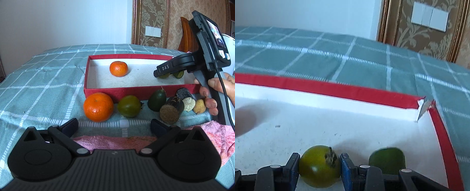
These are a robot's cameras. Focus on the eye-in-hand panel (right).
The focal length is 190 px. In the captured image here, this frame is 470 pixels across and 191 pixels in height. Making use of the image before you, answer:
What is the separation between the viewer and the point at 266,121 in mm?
197

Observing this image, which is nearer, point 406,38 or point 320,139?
point 320,139

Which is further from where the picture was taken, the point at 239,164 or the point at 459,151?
the point at 459,151

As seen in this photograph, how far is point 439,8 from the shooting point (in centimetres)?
68.6

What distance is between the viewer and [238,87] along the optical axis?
223 mm

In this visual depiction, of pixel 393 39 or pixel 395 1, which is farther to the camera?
pixel 393 39

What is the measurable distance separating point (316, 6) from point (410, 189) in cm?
79.3

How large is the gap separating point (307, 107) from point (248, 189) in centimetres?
15.9

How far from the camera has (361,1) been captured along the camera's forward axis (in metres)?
0.730

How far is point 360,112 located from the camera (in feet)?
0.768

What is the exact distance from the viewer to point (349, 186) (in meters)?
0.092

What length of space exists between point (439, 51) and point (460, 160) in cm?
71.0

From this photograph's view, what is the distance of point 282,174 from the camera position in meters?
0.088

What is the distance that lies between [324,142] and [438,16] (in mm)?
756

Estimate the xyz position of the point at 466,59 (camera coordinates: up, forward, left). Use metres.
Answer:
(0.200, 0.883, -0.621)

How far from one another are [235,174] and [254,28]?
582mm

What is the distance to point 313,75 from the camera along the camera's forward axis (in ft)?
1.025

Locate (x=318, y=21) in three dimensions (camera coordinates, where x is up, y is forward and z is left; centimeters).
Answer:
(31.7, 76.2, 13.4)

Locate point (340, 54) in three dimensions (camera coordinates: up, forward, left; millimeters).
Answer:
(87, 398, 25)

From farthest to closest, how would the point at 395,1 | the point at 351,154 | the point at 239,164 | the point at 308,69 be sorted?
the point at 395,1, the point at 308,69, the point at 351,154, the point at 239,164

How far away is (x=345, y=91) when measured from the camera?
229mm

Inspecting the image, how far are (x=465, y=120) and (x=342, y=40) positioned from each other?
13.84 inches

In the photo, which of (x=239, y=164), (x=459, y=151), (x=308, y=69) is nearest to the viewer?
(x=239, y=164)
